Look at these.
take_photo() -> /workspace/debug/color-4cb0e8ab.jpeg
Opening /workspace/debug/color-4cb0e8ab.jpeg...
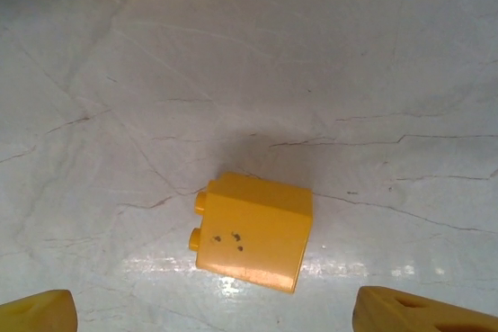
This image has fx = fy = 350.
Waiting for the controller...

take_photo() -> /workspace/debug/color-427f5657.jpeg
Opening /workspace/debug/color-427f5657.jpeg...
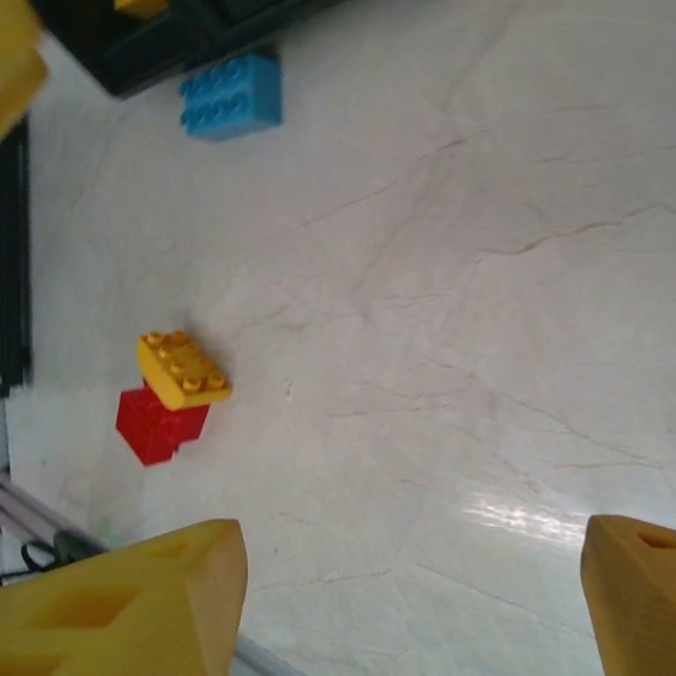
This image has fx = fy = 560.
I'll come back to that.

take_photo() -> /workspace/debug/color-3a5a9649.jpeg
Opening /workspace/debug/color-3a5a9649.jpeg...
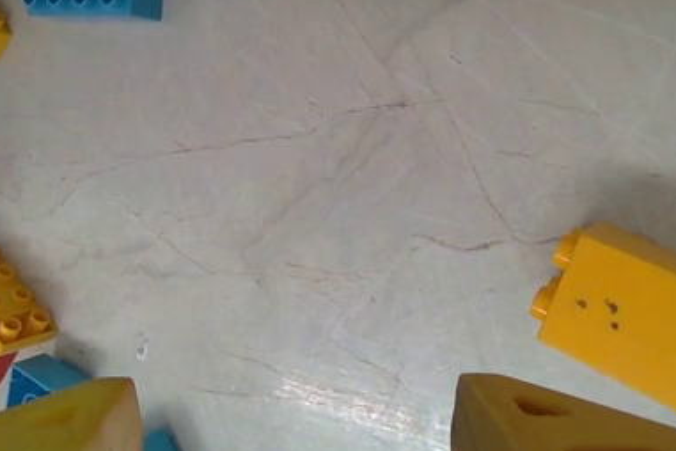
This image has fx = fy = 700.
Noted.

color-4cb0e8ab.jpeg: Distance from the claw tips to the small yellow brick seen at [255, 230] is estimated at 4.0 cm.
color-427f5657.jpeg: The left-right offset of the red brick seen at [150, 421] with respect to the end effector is 17.0 cm left.
